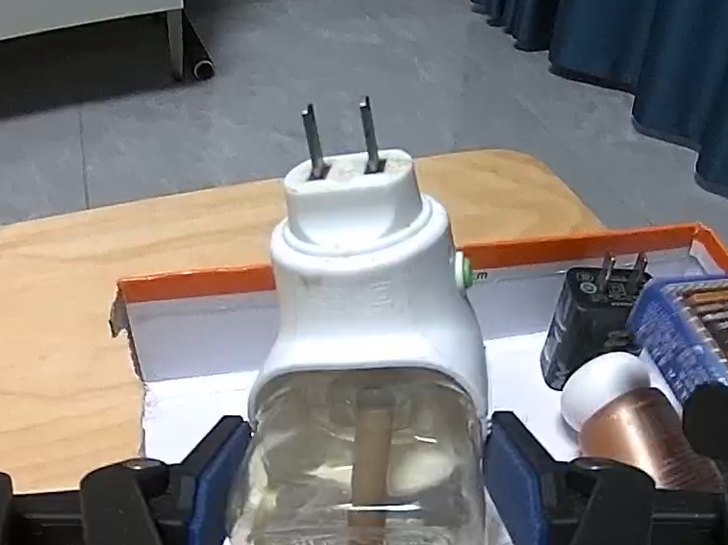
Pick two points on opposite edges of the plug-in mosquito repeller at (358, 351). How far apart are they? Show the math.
Physical span ≈ 4.5 cm
Opposite edges: (269, 350), (484, 354)
Span in pixels = √((484 − 269)² + (354 − 350)²) = 215 px
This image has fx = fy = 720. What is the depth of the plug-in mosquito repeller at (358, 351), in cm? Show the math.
Distance = focal length × physical span / span in pixels = 720 × 4.5 / 215 = 15.1 cm
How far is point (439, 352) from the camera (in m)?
0.14
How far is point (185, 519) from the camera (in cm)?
10.0
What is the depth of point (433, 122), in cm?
120.8
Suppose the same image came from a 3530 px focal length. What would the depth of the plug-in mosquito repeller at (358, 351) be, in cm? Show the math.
Distance = focal length × physical span / span in pixels = 3530 × 4.5 / 215 = 73.9 cm
